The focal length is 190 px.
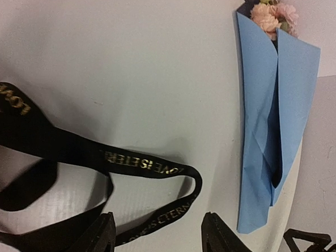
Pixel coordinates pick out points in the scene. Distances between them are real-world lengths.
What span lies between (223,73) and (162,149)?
15.9 centimetres

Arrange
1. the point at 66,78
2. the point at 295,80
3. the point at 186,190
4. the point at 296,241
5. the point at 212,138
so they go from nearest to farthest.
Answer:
1. the point at 66,78
2. the point at 186,190
3. the point at 212,138
4. the point at 295,80
5. the point at 296,241

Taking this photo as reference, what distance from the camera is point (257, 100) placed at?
30.2cm

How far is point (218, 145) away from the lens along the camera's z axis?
0.28m

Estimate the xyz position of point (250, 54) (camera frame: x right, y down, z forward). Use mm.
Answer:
(144, -123, 298)

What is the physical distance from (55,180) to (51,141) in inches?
1.47

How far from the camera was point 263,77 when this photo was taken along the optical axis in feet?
0.98

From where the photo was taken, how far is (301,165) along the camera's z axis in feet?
1.98

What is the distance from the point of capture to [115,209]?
0.18 meters

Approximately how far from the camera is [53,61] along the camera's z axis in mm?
144

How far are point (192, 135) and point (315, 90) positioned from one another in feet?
2.29

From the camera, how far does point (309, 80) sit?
33.2 centimetres

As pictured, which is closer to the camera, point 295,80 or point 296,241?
point 295,80

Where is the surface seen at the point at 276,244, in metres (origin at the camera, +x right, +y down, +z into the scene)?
(0.370, 0.402, 0.498)

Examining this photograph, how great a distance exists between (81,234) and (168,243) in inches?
4.81

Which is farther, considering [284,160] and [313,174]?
[313,174]

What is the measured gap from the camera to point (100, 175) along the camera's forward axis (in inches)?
6.78

